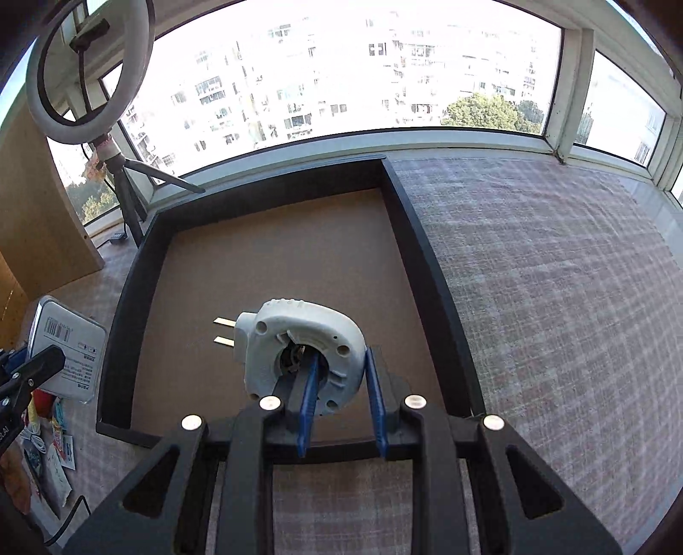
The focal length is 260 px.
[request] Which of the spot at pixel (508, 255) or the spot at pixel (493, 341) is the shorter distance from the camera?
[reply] That's the spot at pixel (493, 341).
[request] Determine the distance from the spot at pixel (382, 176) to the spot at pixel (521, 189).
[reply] Around 23.1 cm.
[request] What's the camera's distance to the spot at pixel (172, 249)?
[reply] Roughly 33.1 cm.
